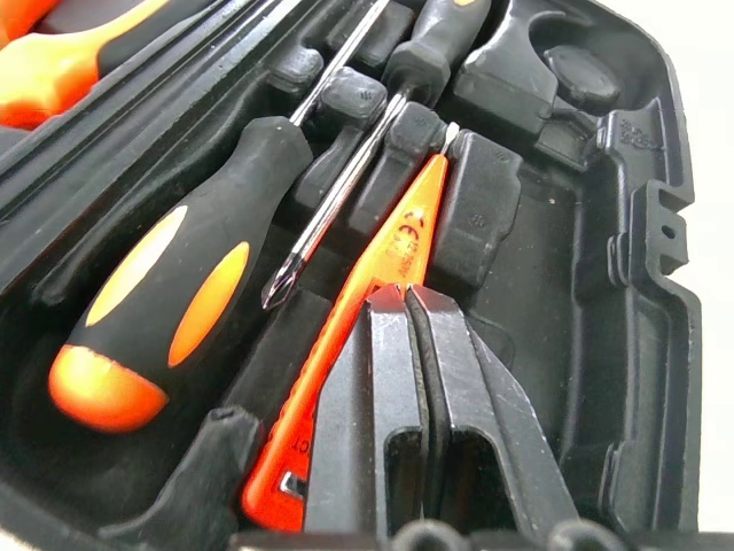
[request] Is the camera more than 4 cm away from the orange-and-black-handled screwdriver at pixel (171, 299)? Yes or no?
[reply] Yes.
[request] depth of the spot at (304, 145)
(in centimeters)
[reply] Approx. 12.3 cm.
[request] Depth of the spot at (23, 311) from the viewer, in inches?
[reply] Approx. 3.3 in.
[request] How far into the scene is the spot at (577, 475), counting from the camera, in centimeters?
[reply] Approx. 10.4 cm.
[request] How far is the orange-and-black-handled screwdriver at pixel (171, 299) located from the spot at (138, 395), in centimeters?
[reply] Approx. 1.9 cm.
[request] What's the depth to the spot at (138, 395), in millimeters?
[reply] Approx. 83 mm.
